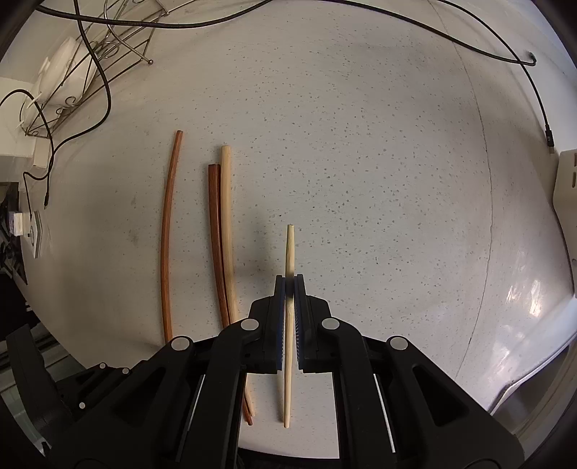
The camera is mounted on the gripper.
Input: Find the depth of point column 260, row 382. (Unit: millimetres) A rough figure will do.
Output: 158 mm
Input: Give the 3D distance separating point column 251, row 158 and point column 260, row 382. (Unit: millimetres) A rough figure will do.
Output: 182 mm
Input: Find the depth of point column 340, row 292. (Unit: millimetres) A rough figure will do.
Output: 139 mm
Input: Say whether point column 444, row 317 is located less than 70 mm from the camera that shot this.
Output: no
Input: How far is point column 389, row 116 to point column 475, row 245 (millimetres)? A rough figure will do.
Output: 113 mm
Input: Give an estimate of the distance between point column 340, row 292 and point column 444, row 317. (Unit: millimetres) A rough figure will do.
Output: 88 mm
